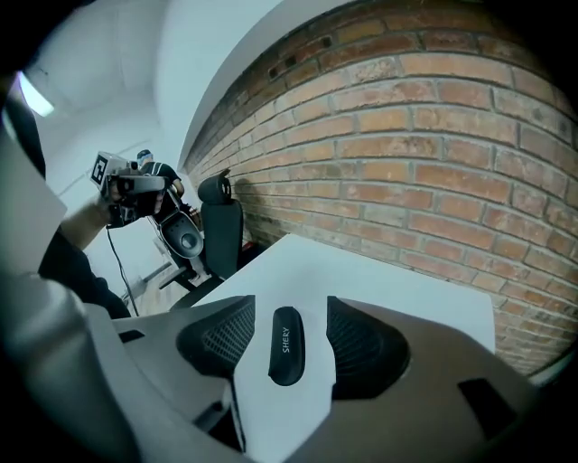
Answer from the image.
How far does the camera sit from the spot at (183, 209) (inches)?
41.7 in
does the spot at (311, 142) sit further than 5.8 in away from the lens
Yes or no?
yes
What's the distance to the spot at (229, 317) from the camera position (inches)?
2.5 in
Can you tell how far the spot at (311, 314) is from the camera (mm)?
313 mm
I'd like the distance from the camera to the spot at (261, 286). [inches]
16.7 in
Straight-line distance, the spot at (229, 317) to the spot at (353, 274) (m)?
0.401 m
